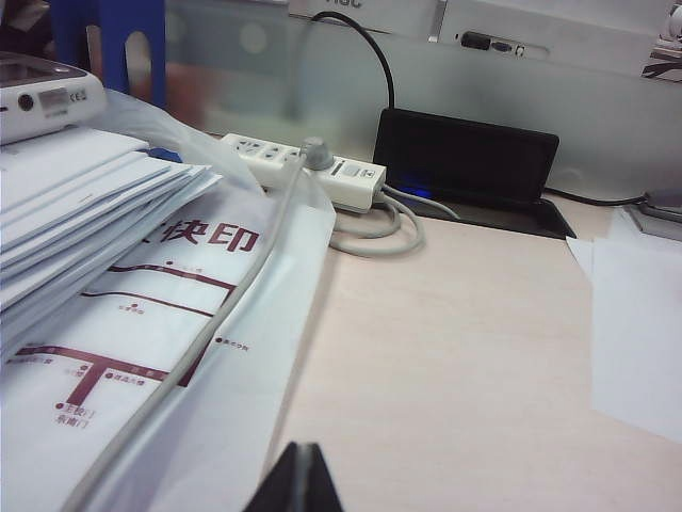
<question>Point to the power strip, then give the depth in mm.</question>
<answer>(x=309, y=168), 524 mm</answer>
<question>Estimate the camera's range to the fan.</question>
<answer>not visible</answer>
